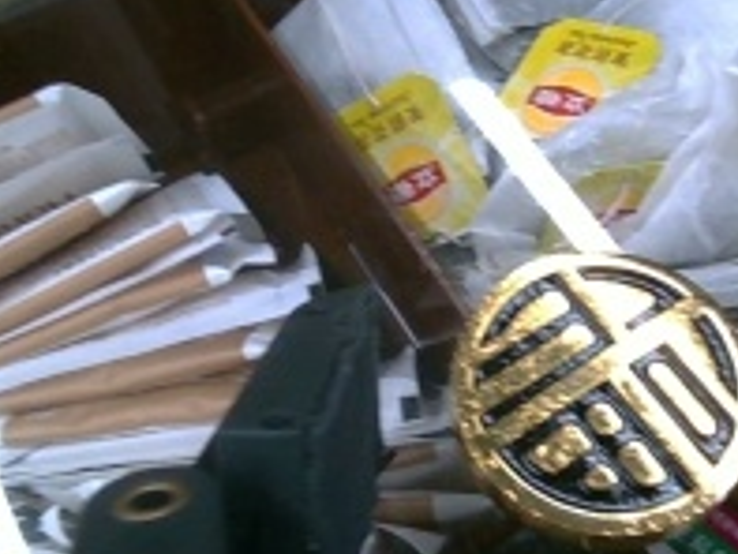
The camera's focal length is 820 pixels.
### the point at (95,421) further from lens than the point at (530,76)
No.

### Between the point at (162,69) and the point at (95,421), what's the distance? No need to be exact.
0.08 m.

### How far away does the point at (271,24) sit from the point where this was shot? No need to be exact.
0.18 m.

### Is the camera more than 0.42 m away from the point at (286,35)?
No.

